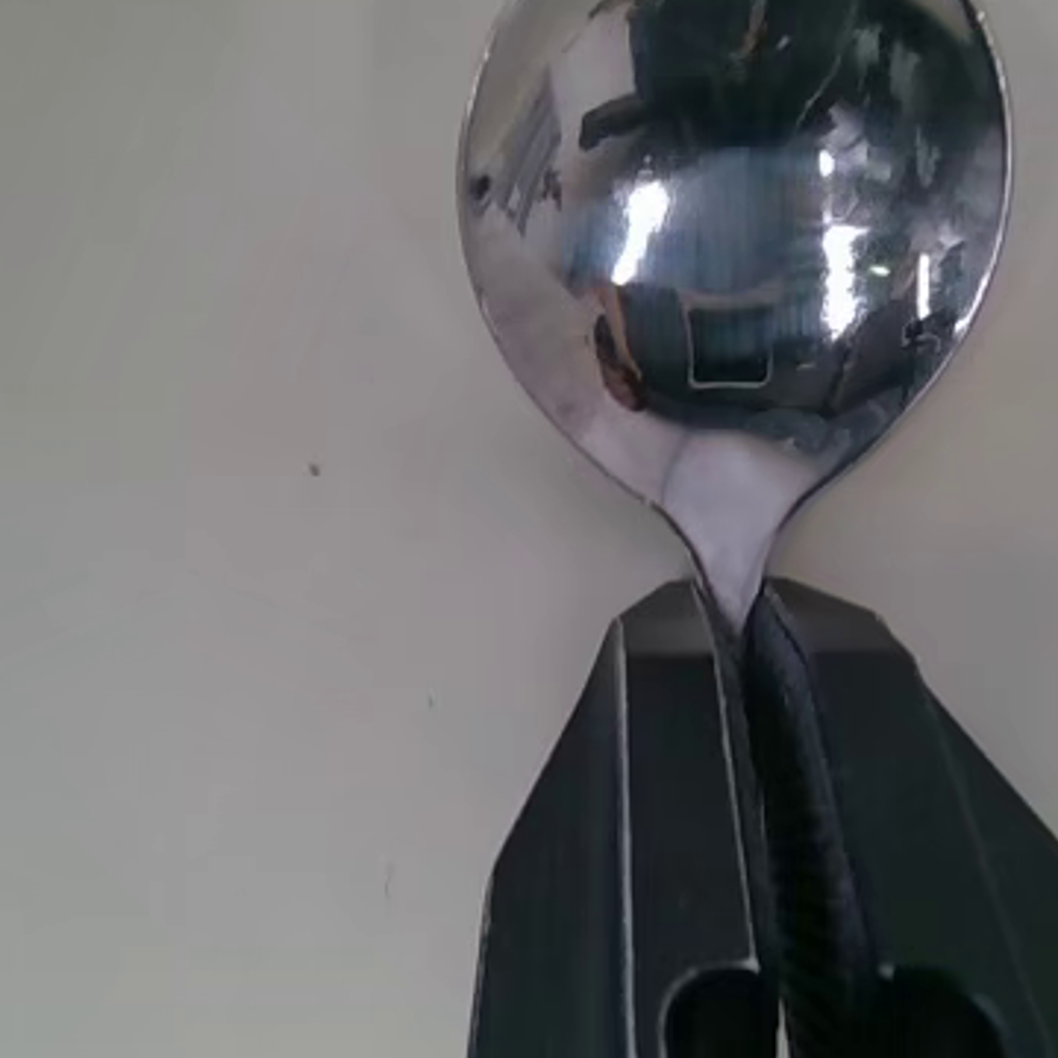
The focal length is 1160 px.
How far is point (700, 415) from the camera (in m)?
0.10
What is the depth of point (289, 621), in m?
0.11
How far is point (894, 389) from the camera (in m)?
0.10
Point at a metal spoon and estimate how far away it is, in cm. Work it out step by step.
Position in the image: (733, 163)
Edges: (500, 17), (941, 368)
Size in the image = √((941 - 500)² + (368 - 17)²) = 564 px
True size ≈ 4.7 cm
Distance from the camera = focal length × true size / size in the image = 1160 × 4.7 / 564 = 9.7 cm
